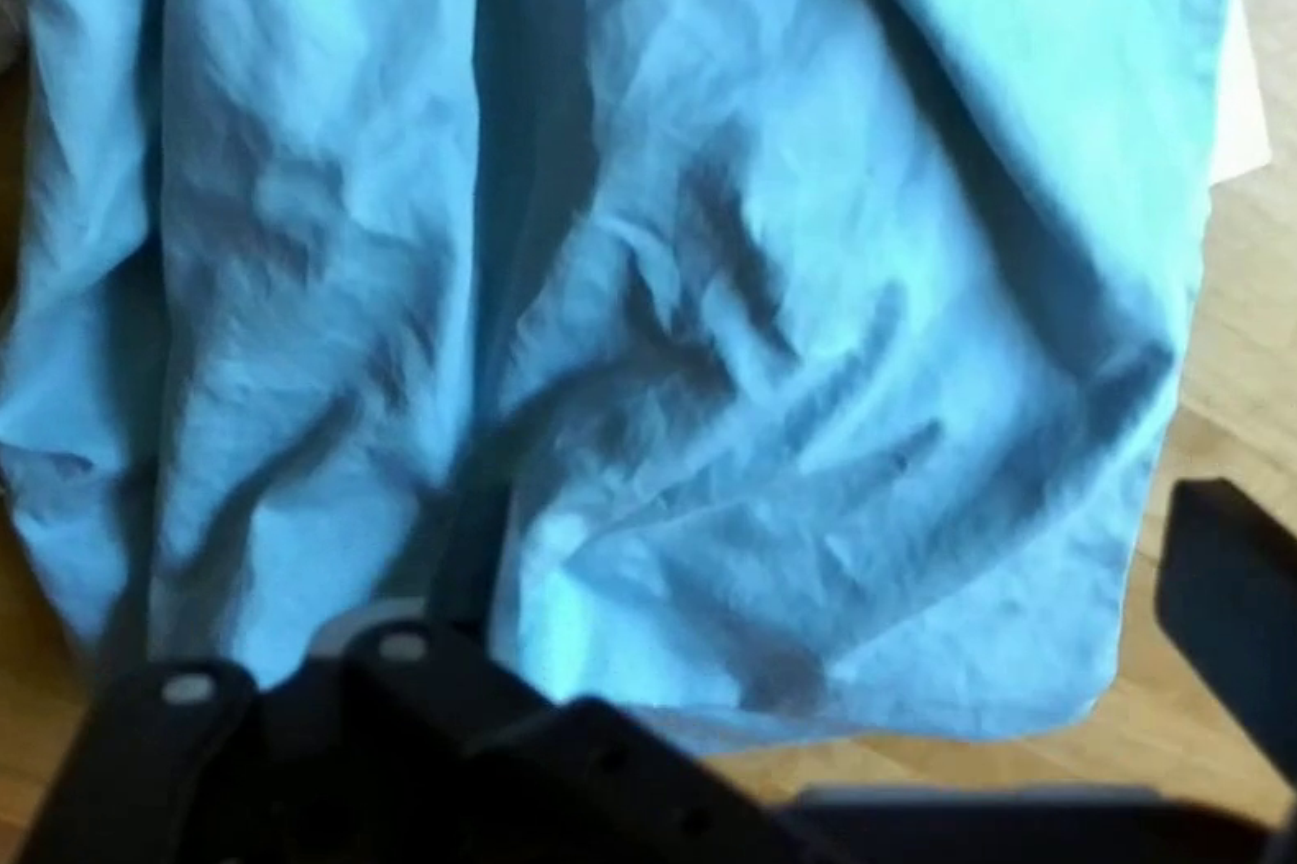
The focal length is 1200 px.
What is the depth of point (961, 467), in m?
0.32
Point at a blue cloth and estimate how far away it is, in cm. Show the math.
Position in the image: (624, 114)
Endpoints: (29, 177), (1198, 275)
Span in the image = √((1198 − 29)² + (275 − 177)²) = 1173 px
True span ≈ 28.4 cm
Distance from the camera = focal length × true span / span in the image = 1200 × 28.4 / 1173 = 29.1 cm
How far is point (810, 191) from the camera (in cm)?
27.2
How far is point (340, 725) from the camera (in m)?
0.11
